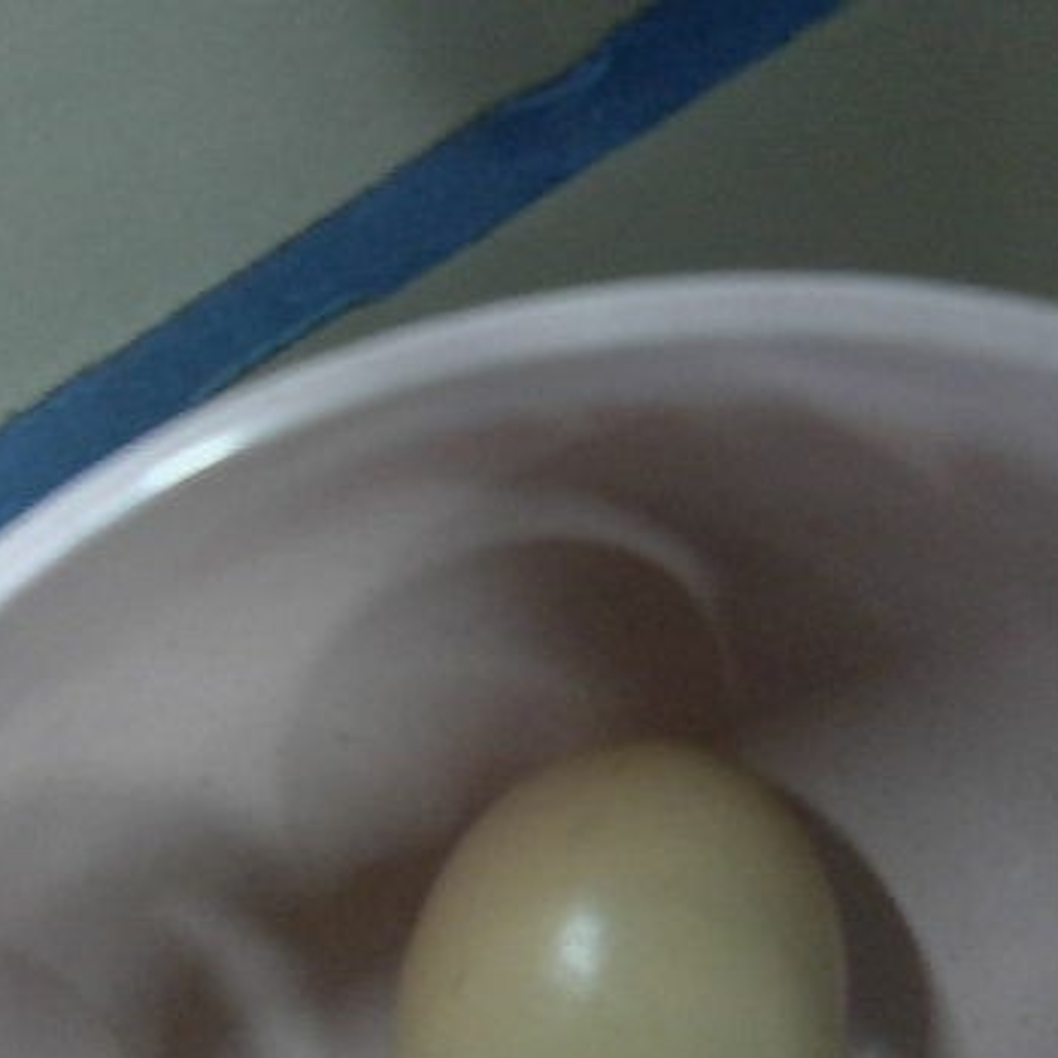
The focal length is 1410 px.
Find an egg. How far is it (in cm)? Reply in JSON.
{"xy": [622, 992], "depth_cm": 12.7}
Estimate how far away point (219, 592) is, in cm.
14.9
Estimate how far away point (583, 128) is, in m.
0.14
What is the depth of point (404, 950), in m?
0.16
